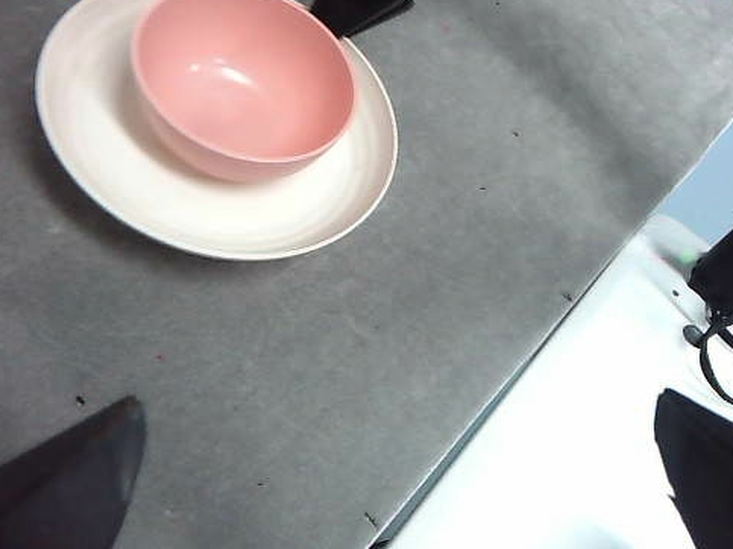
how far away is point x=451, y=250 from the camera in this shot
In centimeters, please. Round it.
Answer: That's 49cm.
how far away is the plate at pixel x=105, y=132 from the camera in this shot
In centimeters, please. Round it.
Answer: That's 43cm.
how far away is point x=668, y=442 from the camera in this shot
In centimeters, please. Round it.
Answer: That's 11cm.
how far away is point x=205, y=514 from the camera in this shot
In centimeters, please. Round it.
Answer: That's 35cm.
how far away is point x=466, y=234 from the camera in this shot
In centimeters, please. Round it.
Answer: That's 50cm.
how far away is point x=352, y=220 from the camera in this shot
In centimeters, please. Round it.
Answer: That's 44cm.
